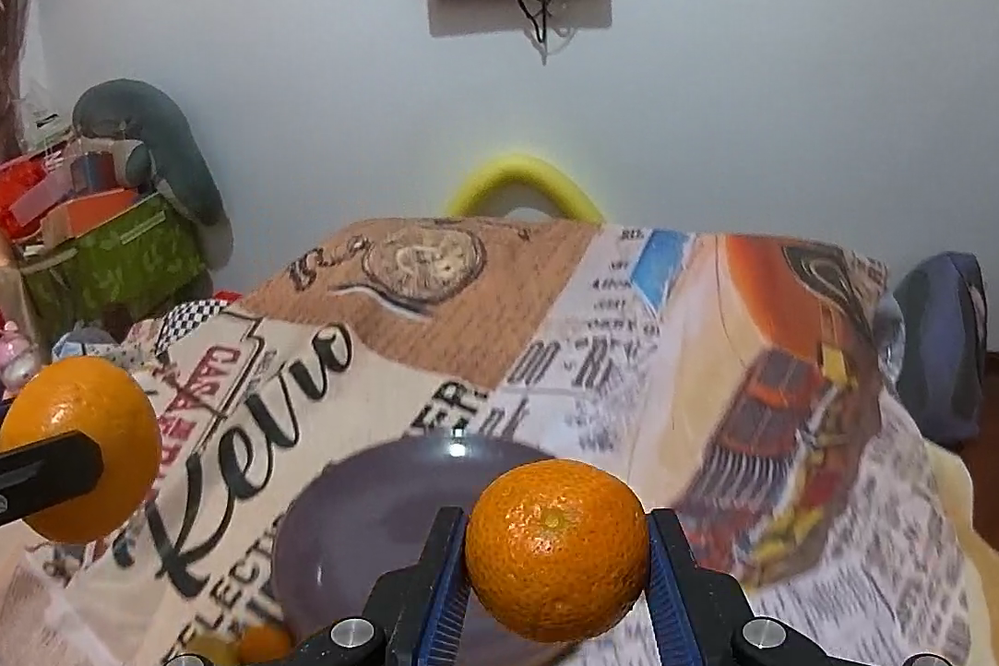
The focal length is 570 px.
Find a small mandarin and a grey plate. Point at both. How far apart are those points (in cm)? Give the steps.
Small mandarin: pixel (555, 548), depth ≈ 9.8 cm
Grey plate: pixel (374, 544), depth ≈ 32.0 cm
Gap in the image plane ≈ 12.5 cm
Depth gap = 32.0 − 9.8 = 22.2 cm
Distance = √(gap in the image plane² + depth gap²) = √(12.5² + 22.2²) = 25.5 cm
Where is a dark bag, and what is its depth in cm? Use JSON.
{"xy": [940, 350], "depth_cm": 108.9}
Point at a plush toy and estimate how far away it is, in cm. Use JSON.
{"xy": [178, 146], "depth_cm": 120.1}
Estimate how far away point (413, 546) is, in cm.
32.2
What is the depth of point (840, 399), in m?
0.410
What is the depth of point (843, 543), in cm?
29.7
